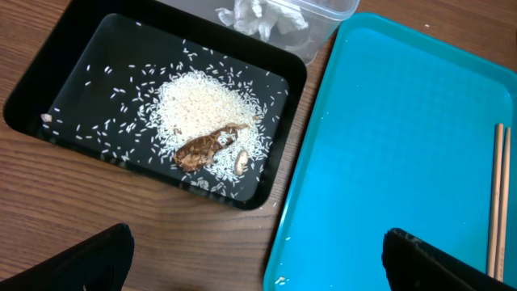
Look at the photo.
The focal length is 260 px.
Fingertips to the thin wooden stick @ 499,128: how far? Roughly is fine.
Looks like 0.44 metres.
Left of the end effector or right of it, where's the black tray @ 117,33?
Easy: left.
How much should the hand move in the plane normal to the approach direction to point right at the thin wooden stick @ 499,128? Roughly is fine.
Move the gripper 0.34 metres right and 0.07 metres down.
